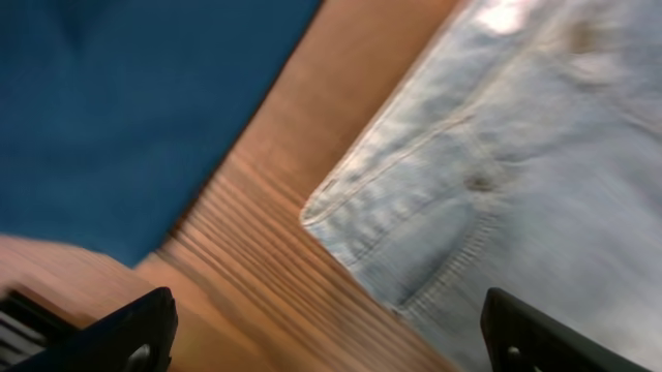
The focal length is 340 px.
In terms of distance to the camera, between point column 455, row 354 and point column 166, row 88 the larger belongs to point column 455, row 354.
The estimated depth of point column 159, row 250 from the camera is 0.248m.
The blue shirt at column 114, row 103 has a depth from the camera of 0.207m.
Of point column 142, row 79 and point column 23, row 238, the one in front from the camera's view is point column 142, row 79.
Measured from the camera, point column 639, row 260 is 0.226m away.
As far as I can tell, point column 440, row 99 is 0.201m from the camera.
